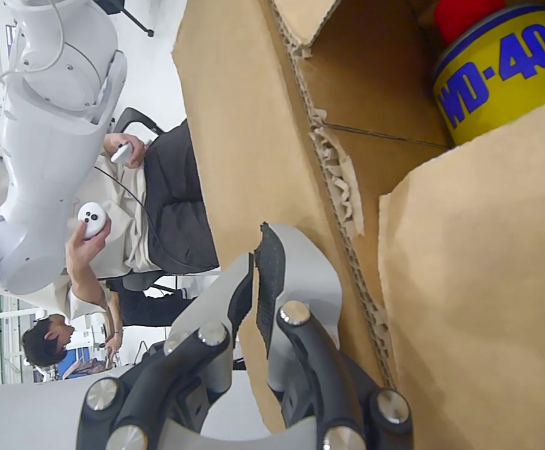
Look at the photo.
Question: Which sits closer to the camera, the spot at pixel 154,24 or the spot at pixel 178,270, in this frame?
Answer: The spot at pixel 178,270, I think.

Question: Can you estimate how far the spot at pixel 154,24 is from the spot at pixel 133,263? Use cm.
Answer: Roughly 235.0 cm in a straight line.

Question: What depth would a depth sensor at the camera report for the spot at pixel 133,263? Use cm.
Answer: It's roughly 78.1 cm from the lens.

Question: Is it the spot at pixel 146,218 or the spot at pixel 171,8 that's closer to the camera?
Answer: The spot at pixel 146,218 is nearer.

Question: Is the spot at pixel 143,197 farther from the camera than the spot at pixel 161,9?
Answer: no

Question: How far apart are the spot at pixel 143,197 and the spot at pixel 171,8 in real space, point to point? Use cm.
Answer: That's roughly 196.1 cm.

